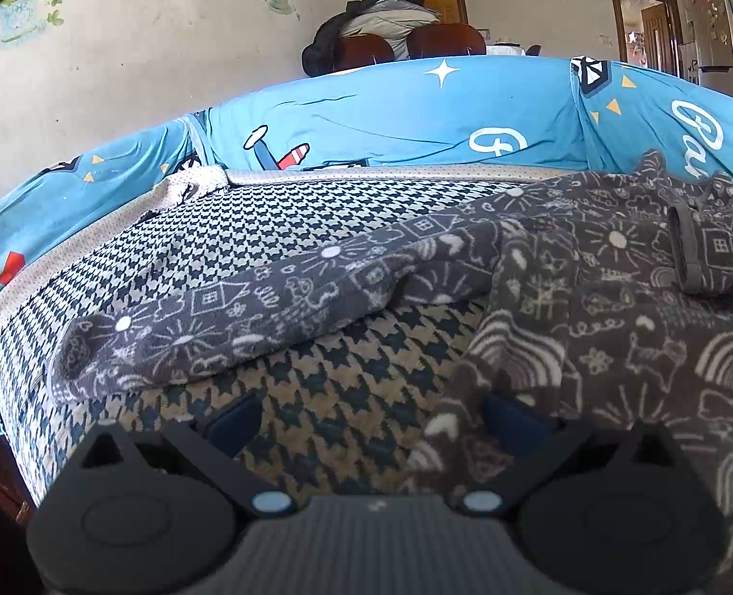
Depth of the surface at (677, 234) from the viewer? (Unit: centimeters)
21 cm
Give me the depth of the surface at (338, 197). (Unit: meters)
0.42 m
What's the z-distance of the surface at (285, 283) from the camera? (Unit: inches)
10 in
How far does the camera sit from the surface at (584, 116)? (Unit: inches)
14 in
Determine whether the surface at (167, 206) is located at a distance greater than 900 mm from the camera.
no
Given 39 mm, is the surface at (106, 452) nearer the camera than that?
no
